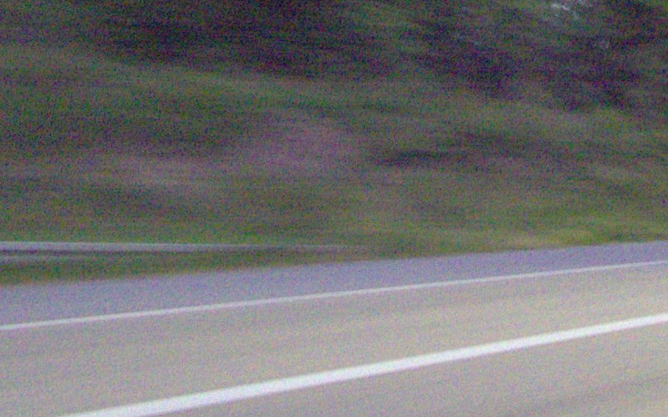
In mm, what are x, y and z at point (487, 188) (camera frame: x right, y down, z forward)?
(3775, -465, 19929)

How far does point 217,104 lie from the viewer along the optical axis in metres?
17.3

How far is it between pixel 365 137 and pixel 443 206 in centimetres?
246

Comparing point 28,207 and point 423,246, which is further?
point 423,246

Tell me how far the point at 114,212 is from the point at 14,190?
1535mm

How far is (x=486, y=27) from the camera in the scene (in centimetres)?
2779

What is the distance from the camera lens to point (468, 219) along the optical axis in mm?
18228

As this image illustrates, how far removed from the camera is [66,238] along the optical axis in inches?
486

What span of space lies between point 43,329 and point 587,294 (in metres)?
6.29

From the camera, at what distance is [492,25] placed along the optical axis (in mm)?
27592

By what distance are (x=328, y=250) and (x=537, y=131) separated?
32.4 ft

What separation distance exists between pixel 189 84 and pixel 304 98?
10.5 ft

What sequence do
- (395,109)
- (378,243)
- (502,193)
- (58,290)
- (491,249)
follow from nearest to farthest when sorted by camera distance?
(58,290), (378,243), (491,249), (502,193), (395,109)

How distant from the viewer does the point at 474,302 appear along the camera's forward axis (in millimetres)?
9861

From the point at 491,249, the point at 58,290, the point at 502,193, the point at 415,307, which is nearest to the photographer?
the point at 415,307

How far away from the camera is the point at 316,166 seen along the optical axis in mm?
17805

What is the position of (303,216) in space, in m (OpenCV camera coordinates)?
(-0.55, 0.14, 16.10)

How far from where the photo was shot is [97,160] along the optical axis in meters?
15.1

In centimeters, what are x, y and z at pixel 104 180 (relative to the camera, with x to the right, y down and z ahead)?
(-395, -48, 1499)

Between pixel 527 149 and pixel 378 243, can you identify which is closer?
pixel 378 243

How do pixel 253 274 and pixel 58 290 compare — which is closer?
pixel 58 290

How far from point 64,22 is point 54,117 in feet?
16.4

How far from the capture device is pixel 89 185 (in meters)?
14.6
